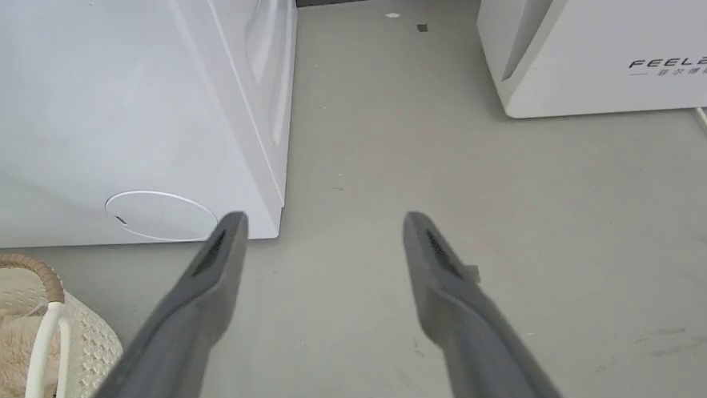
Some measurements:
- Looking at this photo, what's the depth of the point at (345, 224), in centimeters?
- The point at (345, 224) is at a depth of 49.4cm.
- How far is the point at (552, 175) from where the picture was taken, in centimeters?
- The point at (552, 175) is at a depth of 51.7cm.
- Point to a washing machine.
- (47, 77)
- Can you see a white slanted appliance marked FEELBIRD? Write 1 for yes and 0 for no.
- 1
